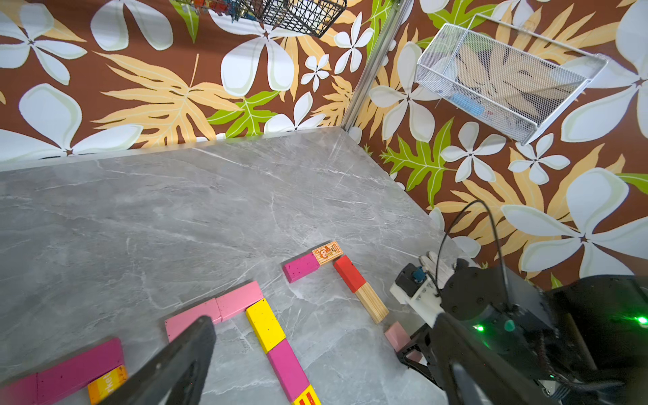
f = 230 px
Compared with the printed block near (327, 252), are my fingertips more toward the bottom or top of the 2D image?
The fingertips are closer to the bottom edge than the printed block near (327, 252).

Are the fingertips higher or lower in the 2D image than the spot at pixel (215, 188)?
The fingertips are lower in the 2D image.

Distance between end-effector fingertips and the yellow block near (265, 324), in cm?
26.2 cm.

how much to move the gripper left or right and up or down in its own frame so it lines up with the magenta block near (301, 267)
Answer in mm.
It's 36 mm left and 186 mm down in the gripper's frame.

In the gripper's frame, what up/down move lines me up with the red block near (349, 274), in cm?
The TCP, moving up or down in the gripper's frame to center on the red block near (349, 274), needs to go 21.6 cm down.

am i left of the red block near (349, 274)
Yes.

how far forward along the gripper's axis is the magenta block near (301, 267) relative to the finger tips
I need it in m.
0.239 m more.

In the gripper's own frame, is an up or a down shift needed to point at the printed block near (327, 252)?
Go down.

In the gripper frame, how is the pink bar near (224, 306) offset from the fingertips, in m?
Measured from the fingertips in the tool frame, the pink bar near (224, 306) lies 0.135 m left, 0.176 m down and 0.155 m forward.

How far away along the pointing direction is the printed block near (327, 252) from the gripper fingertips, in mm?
282 mm forward.

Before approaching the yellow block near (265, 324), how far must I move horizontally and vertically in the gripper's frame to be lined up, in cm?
Aligning the claw with the yellow block near (265, 324) in the gripper's frame takes 8.0 cm left and 20.1 cm down.

